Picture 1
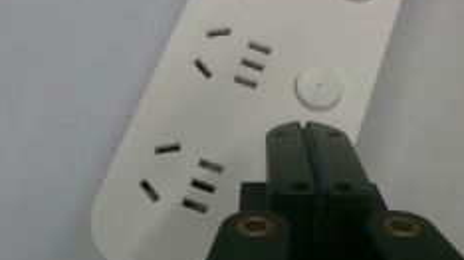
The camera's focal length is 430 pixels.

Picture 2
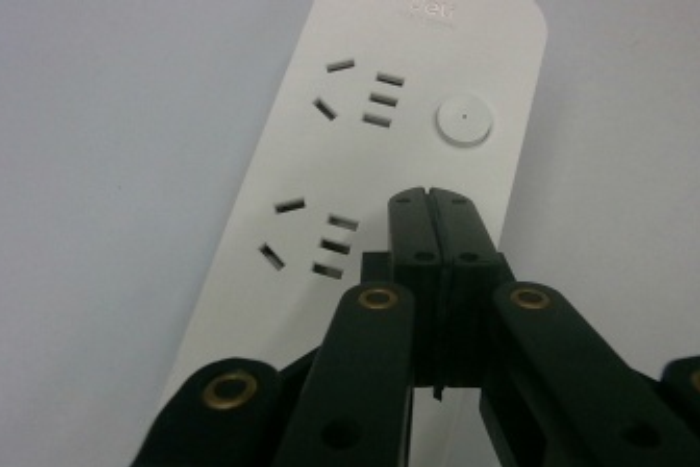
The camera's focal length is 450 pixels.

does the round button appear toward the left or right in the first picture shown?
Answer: Right
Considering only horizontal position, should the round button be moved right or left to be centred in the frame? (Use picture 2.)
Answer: Left
